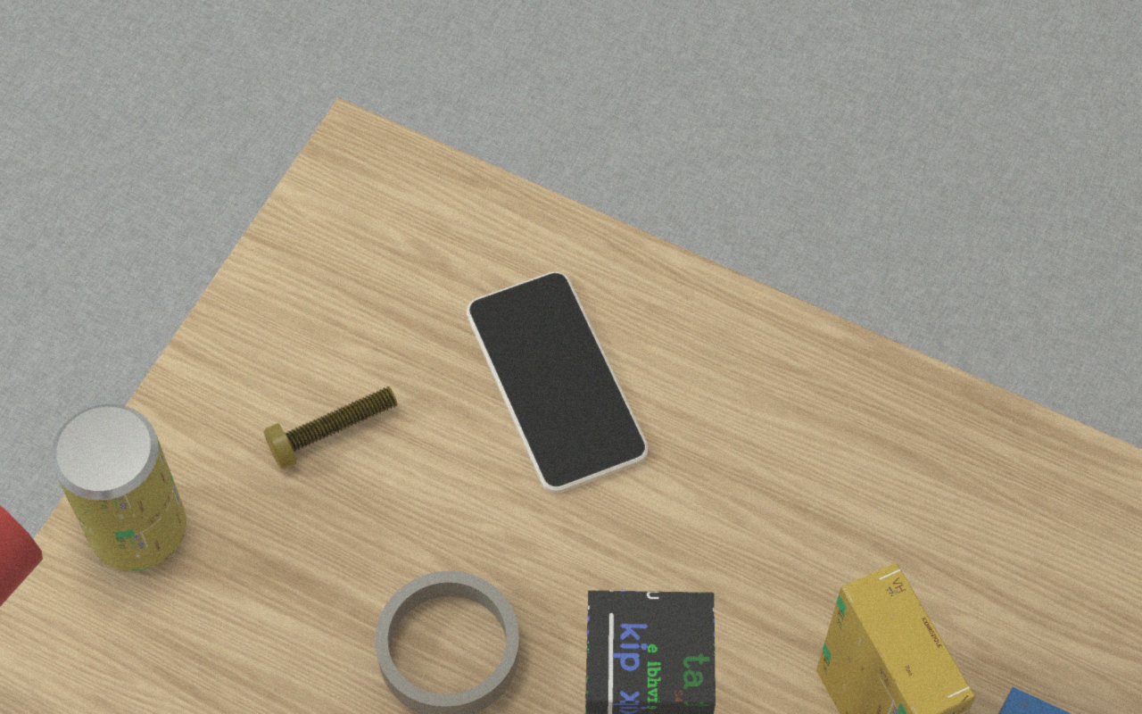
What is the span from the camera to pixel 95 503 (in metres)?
1.329

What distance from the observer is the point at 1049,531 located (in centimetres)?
144.4

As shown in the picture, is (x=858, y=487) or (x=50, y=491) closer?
(x=858, y=487)

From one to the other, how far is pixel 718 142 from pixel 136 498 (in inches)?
58.42

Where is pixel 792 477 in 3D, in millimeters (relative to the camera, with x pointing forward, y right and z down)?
(1462, 150, 82)

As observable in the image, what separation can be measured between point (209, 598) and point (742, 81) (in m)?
1.496

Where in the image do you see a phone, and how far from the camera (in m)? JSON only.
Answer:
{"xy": [557, 382], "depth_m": 1.487}

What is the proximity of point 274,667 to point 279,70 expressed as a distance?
1484mm

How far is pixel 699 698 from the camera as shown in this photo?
3.863 feet

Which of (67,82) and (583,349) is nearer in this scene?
(583,349)

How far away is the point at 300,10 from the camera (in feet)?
9.190

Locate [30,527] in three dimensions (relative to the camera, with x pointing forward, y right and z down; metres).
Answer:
(2.454, -0.614, 0.194)

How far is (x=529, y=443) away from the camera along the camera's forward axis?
4.805 feet

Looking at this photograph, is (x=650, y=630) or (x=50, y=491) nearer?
(x=650, y=630)

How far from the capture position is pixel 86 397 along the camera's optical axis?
2533 mm

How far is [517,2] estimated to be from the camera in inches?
110.56

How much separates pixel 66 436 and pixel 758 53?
1597mm

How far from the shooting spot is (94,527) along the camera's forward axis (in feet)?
4.482
